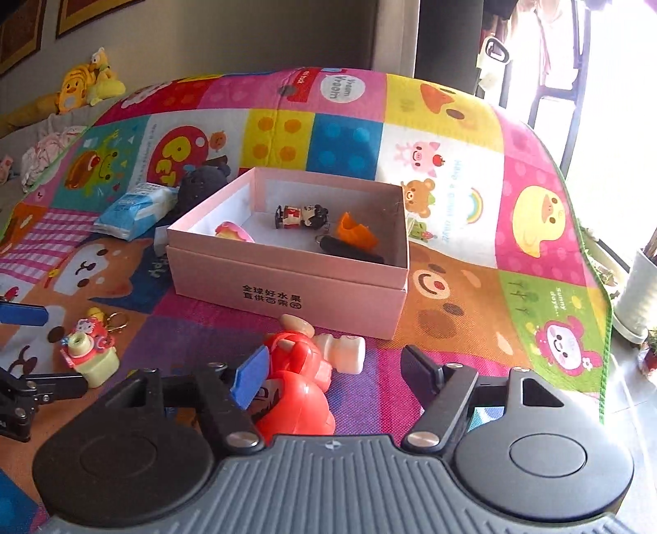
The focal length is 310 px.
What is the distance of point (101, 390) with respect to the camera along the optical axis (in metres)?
0.16

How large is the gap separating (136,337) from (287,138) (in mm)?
333

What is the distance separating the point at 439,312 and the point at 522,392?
211mm

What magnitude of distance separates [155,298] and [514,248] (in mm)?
488

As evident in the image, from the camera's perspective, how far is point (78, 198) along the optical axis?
398mm

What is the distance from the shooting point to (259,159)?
0.41m

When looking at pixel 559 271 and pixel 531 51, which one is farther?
pixel 531 51

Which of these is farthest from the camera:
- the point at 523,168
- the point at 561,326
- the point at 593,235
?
the point at 593,235

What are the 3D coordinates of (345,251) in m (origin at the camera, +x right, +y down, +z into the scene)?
(0.013, -0.027, 0.321)

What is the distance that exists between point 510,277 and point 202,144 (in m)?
0.51

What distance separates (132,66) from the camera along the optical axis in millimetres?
938

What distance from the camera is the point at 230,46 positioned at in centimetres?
95.7

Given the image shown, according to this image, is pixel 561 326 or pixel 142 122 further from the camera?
pixel 142 122

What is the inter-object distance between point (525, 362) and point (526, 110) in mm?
3207

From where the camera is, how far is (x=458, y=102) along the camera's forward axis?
1.392 ft

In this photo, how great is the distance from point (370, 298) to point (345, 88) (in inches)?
14.46

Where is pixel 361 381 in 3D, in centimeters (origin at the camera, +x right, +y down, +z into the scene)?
(2.1, 7.4, 20.8)

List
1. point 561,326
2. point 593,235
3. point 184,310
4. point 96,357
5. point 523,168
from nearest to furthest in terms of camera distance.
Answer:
1. point 96,357
2. point 184,310
3. point 561,326
4. point 523,168
5. point 593,235

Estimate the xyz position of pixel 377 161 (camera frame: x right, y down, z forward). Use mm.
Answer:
(64, -165, 413)

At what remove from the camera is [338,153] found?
1.350 ft

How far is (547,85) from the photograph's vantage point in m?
1.84

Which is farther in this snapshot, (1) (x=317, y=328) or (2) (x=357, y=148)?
(2) (x=357, y=148)

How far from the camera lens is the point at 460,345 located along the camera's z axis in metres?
0.24
